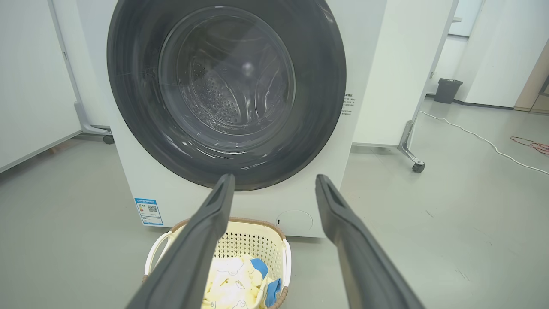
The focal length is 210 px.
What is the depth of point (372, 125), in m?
1.153
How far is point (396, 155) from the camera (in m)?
1.244
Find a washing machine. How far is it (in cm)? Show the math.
Location: (231, 76)
Opposite edges: (109, 118), (357, 118)
Size in pixels = 357 - 109 = 248 px
Physical size ~ 56.1 cm
Distance = focal length * physical size / size in pixels = 210 * 56.1 / 248 = 47.5 cm
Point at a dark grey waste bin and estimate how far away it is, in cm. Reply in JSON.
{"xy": [448, 85], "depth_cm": 273.6}
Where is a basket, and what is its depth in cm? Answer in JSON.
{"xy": [254, 238], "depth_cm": 55.5}
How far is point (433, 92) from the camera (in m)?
2.995
